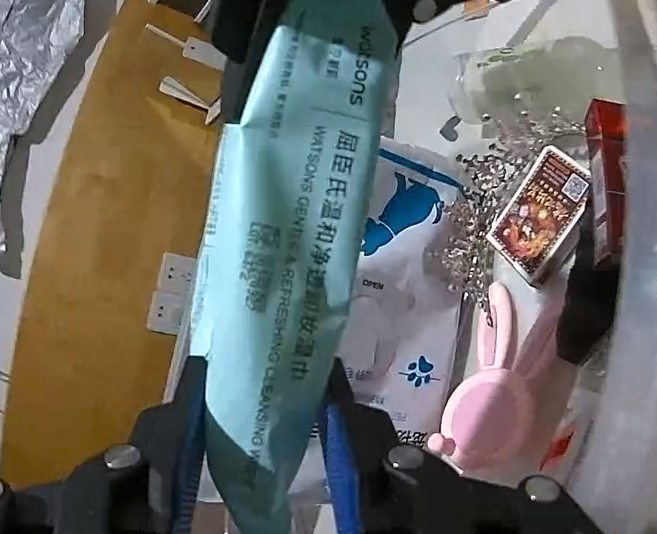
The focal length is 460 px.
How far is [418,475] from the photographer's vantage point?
0.242 ft

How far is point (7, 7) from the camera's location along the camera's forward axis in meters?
0.67

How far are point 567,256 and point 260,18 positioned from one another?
0.863 ft

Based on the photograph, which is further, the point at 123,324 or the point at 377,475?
the point at 123,324

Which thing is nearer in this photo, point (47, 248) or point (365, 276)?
point (365, 276)

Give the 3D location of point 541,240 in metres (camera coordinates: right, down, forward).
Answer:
(0.143, -0.016, 0.282)

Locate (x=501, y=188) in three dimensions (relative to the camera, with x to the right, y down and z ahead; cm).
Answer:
(13.1, -5.7, 32.1)

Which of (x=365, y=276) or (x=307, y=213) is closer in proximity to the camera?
(x=307, y=213)

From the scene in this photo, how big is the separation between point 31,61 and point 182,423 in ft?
3.27

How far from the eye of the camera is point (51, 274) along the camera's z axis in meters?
0.77

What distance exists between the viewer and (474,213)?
0.33 m

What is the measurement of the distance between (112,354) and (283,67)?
34.96 inches

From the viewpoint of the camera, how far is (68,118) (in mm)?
788

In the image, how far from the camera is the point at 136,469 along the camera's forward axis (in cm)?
7.0

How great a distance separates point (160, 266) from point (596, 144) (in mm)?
846

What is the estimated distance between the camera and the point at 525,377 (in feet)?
0.91

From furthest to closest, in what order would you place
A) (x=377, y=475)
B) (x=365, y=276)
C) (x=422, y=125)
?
(x=422, y=125), (x=365, y=276), (x=377, y=475)

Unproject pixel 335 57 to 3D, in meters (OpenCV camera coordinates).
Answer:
(0.002, -0.042, 0.084)

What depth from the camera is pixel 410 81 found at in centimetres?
48.0

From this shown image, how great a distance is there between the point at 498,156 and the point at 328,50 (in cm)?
28.1

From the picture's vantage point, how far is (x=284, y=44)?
0.08 m

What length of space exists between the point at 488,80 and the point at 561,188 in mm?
95

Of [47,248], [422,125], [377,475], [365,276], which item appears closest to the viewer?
[377,475]
